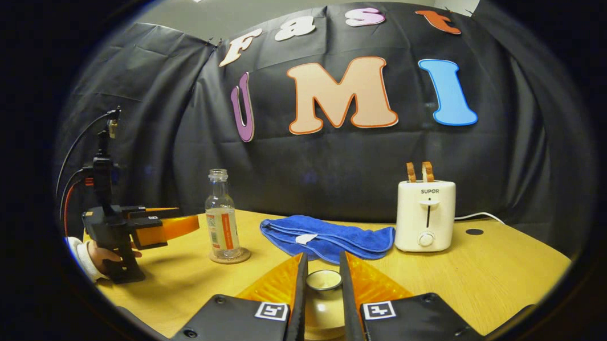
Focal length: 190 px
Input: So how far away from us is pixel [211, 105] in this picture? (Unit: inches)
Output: Seen from the camera, pixel [211, 105] lies at a depth of 28 in.
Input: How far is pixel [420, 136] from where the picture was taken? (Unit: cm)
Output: Pixel [420, 136] is at a depth of 49 cm.
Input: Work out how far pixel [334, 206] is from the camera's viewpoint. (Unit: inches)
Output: Pixel [334, 206] sits 25 in from the camera.
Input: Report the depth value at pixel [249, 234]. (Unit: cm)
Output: Seen from the camera, pixel [249, 234] lies at a depth of 47 cm.
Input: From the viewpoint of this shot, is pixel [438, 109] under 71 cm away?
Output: Yes
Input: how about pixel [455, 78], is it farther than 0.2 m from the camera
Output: Yes
